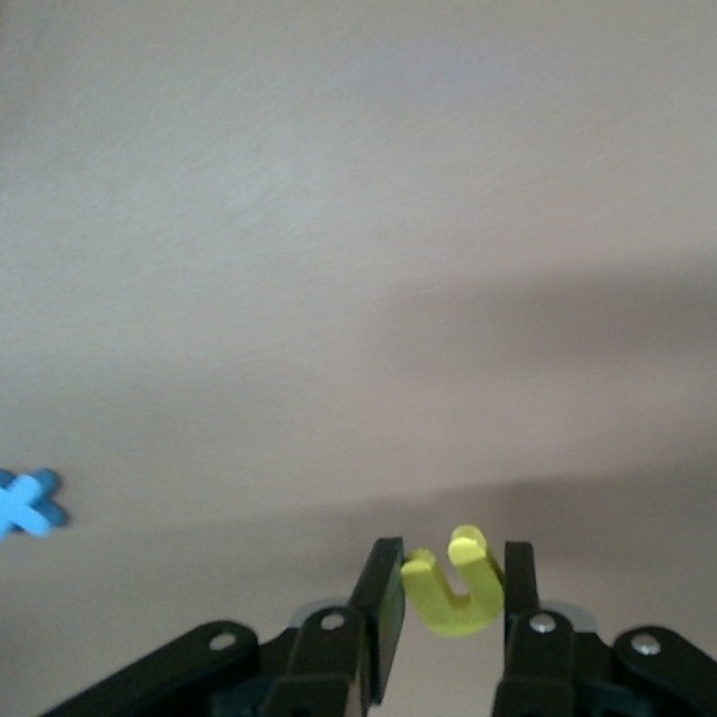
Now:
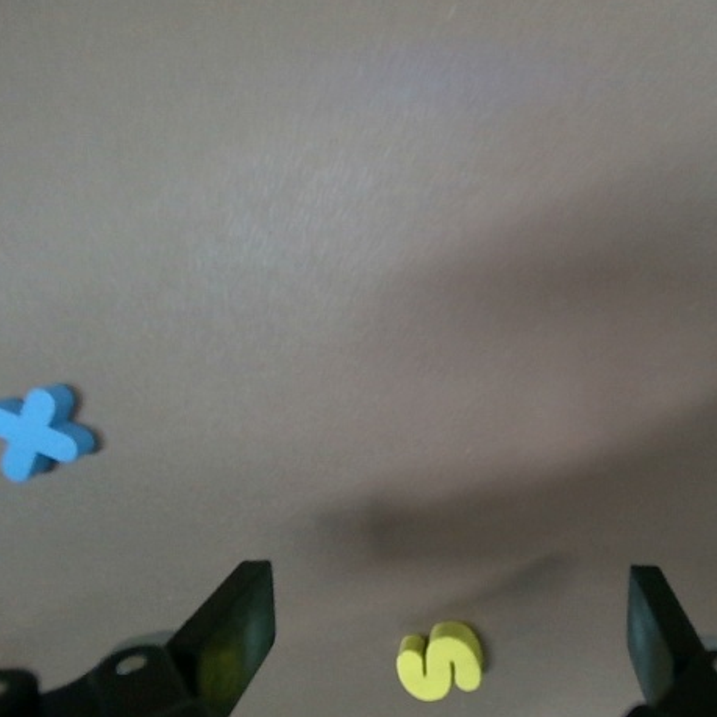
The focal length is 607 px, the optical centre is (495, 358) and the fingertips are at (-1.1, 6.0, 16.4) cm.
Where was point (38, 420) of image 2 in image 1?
[21, 498]
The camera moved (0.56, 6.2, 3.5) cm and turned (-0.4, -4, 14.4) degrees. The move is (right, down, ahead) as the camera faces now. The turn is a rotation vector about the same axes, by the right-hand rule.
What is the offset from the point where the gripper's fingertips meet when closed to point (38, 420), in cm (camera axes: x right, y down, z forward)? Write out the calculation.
Same point in image 1: (21, 498)
Lens distortion: small
With the camera's turn undone = (21, 498) rotated by (0.4, 4, -14.4) degrees = (132, 590)
Parallax in y = 590 - 420 = 170 px
Pixels from centre = 590 - 358 = 232 px
Depth = (focal length · move down - pixels from centre · move ahead) / parallax = (607 · 6.2 - 232 · 3.5) / 170 = (3763.4 - 812) / 170 = 2951.4 / 170 = 17.4 cm
Right of the camera ≈ -13.3 cm
Down from the camera ≈ 1.8 cm
From the fingertips = (right, down, depth) - fingertips = (-13.3, 1.8, 17.4) - (-1.1, 6.0, 16.4) = (-12.2, -4.2, 1.0) cm
Between the fingers? no
